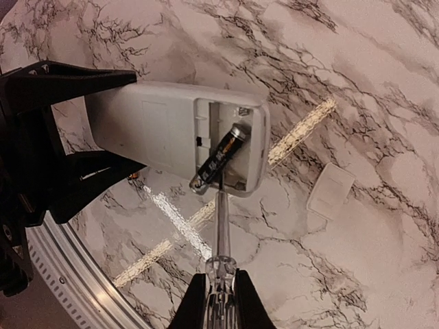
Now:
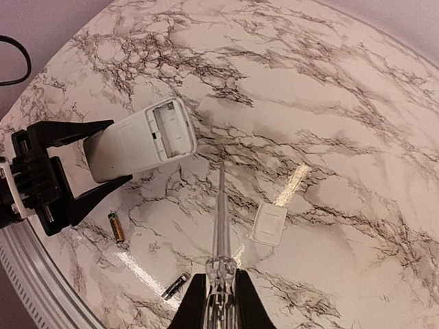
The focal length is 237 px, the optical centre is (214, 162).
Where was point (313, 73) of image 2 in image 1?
[409, 18]
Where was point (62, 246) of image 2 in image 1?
hidden
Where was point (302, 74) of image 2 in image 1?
[398, 14]
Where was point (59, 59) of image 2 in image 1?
out of view
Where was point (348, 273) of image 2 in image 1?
[390, 268]
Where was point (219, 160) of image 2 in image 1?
[283, 91]
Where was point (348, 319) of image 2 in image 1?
[372, 314]
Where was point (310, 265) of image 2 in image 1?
[358, 251]
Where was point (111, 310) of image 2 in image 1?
[114, 258]
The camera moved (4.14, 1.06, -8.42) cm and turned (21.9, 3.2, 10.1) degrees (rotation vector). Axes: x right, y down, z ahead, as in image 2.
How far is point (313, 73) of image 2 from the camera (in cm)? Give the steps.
Match in image 1: (409, 18)
Lens distortion: too large to triangulate
Depth ~ 33.7 cm
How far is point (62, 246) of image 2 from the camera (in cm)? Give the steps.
Match in image 1: hidden, so can't triangulate
Depth ~ 30.4 cm
